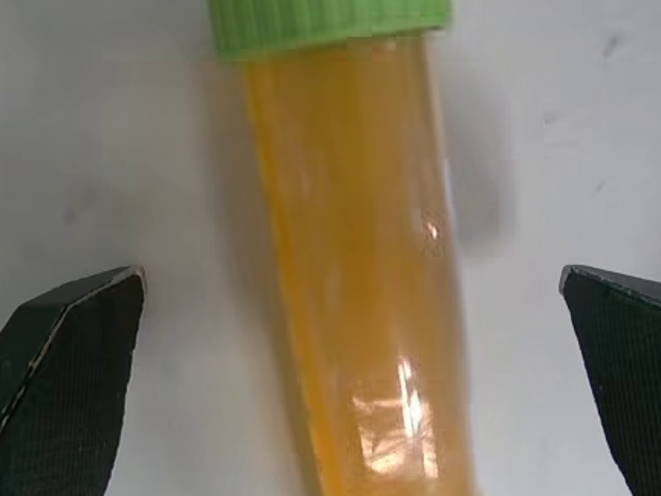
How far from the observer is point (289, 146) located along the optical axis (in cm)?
8.9

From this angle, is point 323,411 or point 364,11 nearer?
point 364,11

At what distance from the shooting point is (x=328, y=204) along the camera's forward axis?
0.299ft

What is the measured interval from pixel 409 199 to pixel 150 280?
1.90 inches

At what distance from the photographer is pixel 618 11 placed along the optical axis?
0.121 metres

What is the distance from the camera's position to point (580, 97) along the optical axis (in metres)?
0.122

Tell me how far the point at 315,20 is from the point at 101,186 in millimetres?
48

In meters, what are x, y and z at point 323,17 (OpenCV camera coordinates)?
(-0.001, -0.030, 0.079)

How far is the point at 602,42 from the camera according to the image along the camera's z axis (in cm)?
12.1

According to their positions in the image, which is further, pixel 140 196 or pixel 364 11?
pixel 140 196

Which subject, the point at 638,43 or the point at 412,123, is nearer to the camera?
the point at 412,123

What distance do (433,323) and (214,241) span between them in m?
0.041

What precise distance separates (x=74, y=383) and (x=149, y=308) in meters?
0.037

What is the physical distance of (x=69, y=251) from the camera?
103 mm

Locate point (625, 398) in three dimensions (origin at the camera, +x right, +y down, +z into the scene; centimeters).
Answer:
(4.1, 2.1, 8.5)

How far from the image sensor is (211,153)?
10.5cm

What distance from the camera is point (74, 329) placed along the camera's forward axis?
0.241 ft

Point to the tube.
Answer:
(358,323)
